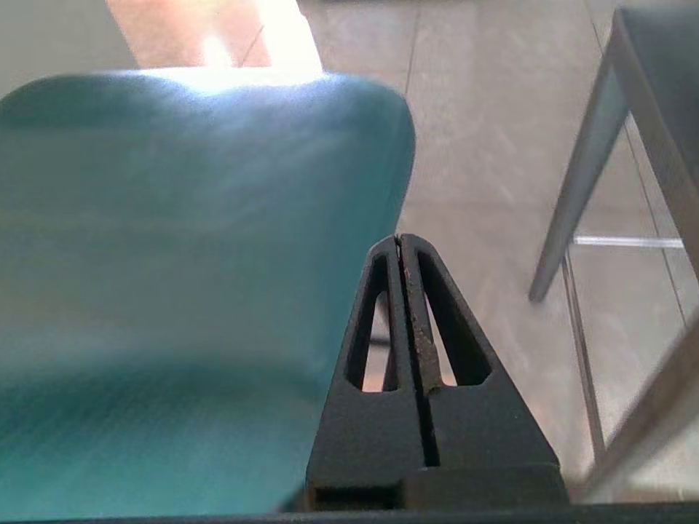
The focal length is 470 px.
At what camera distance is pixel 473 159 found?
124.2 cm

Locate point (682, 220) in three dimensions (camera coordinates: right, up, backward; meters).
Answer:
(0.266, 0.033, -0.362)

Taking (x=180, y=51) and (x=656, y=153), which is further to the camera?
(x=180, y=51)

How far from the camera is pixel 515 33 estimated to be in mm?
1606

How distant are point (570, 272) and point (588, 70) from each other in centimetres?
80.3

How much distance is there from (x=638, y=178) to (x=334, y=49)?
1.114 metres

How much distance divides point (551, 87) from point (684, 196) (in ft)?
3.889

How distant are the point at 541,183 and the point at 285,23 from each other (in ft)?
4.165

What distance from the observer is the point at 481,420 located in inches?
2.85

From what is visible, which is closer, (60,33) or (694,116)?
(694,116)

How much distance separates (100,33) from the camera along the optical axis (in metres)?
0.858

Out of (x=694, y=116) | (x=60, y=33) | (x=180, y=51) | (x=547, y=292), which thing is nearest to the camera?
(x=694, y=116)

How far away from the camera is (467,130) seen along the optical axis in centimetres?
131.9

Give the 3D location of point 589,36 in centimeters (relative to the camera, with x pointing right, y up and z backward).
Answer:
(80.7, 75.9, -153.9)

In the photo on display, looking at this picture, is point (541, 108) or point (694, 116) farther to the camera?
point (541, 108)

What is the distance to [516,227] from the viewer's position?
3.534 feet

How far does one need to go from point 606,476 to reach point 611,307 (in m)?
0.493

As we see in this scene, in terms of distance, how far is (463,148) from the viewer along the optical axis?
4.174 feet

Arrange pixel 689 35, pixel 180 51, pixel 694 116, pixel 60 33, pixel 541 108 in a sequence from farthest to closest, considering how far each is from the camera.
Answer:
pixel 180 51 > pixel 541 108 > pixel 60 33 > pixel 689 35 > pixel 694 116

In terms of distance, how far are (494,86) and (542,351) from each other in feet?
2.968

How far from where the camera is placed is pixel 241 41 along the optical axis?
71.10 inches

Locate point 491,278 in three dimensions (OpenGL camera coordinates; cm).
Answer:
(30.8, -3.6, -100.1)

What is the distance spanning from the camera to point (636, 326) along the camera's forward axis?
0.888 m
